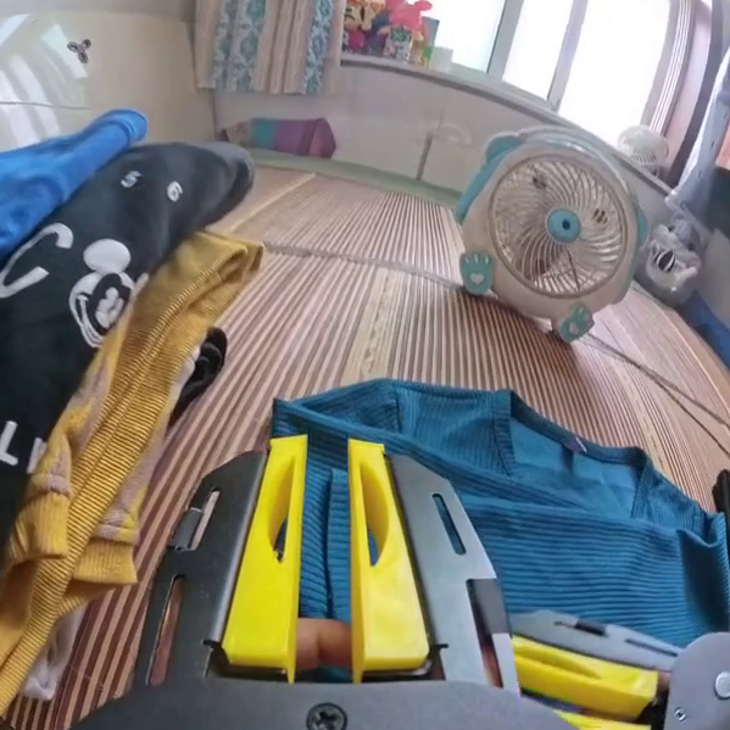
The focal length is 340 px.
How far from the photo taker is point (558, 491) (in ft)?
1.042

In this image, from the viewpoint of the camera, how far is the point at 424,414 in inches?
13.87

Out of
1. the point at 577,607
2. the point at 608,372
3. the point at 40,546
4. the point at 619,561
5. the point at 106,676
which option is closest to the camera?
the point at 40,546

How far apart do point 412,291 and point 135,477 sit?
49.0 cm

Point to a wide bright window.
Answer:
[531, 3]

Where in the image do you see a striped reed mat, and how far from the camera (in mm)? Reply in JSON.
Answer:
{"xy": [377, 283], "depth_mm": 567}

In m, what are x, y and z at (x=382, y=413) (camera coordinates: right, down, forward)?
(0.017, 0.046, 0.329)

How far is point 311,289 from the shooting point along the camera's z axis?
51.1 cm

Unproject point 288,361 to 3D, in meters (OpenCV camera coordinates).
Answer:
(-0.083, -0.006, 0.375)

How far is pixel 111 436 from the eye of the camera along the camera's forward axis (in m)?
0.158

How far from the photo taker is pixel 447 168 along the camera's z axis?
147.7 cm

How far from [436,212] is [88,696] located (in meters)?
1.303

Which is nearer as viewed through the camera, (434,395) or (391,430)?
(391,430)

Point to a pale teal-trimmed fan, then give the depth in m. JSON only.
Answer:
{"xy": [553, 228], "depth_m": 0.524}

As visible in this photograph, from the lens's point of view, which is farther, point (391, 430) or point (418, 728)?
point (391, 430)

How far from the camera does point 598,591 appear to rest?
232 millimetres

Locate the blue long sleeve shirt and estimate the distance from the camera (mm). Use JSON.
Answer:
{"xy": [572, 527], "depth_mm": 278}

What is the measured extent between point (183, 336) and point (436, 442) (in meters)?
0.246

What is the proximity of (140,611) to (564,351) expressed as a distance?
2.261ft

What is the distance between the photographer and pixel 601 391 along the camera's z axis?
0.506 m

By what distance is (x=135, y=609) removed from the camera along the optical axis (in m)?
0.160
